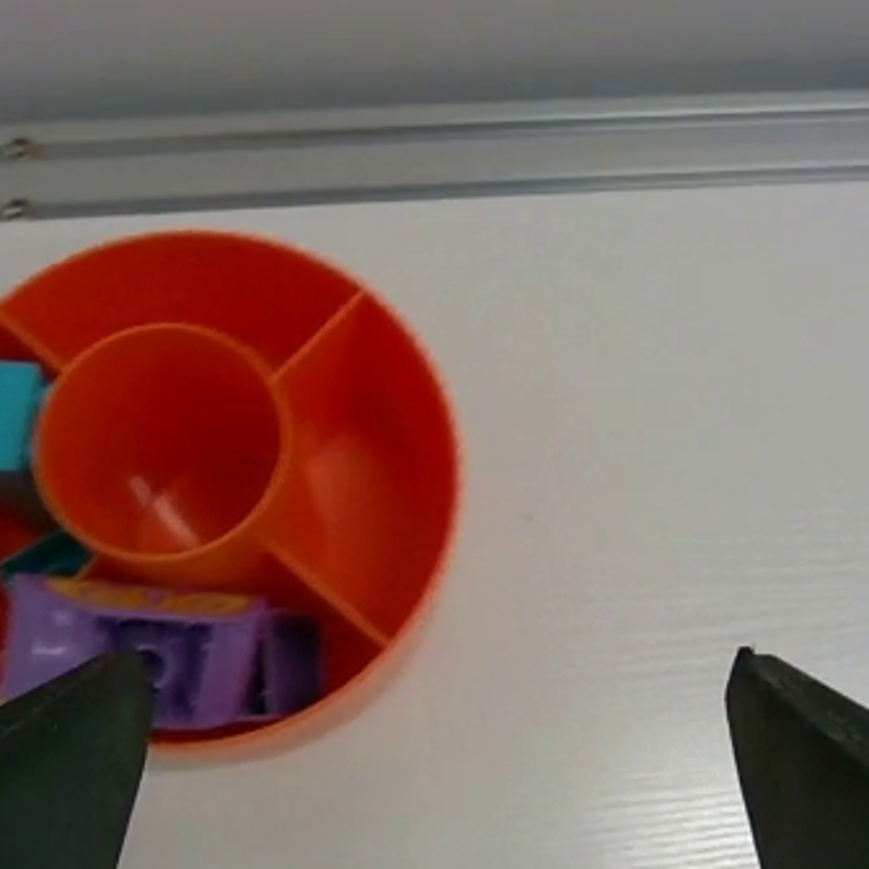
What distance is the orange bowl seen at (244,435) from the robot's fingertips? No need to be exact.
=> 186 millimetres
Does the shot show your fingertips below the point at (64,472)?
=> yes
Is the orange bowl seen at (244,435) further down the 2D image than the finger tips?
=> no
